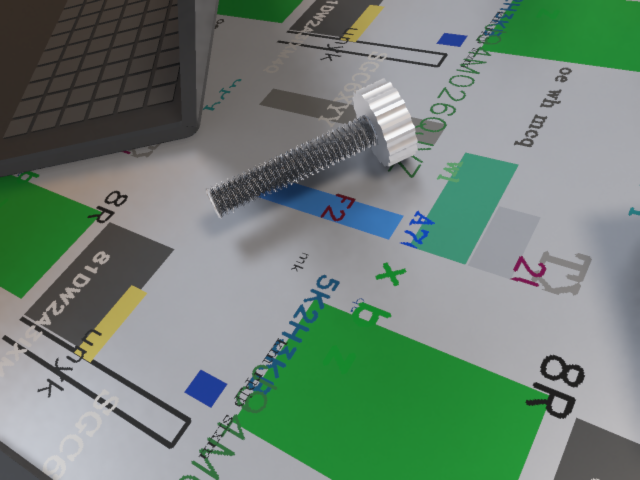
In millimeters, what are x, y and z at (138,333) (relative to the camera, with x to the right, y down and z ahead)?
(-80, 41, 256)

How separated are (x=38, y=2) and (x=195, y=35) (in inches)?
10.66

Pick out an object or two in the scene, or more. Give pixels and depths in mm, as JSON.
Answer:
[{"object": "bolt", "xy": [372, 127], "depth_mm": 266}]

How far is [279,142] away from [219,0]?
0.18m

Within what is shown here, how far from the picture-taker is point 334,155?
269mm

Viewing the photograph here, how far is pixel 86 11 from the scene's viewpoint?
1.444ft

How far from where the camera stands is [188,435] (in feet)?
0.72

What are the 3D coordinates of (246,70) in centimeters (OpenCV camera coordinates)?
(-4.6, -10.6, 36.4)

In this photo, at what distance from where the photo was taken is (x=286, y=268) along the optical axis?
0.26 meters

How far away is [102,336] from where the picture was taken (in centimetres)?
25.9

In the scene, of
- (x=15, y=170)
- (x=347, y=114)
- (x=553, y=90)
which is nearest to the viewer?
(x=553, y=90)

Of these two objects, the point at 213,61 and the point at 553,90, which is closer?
the point at 553,90

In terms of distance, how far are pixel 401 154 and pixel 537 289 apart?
0.282ft

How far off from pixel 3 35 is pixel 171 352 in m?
0.34

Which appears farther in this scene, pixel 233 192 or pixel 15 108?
pixel 15 108

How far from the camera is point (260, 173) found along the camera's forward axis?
10.44 inches

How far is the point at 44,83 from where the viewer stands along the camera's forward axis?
1.269ft

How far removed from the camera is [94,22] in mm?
425
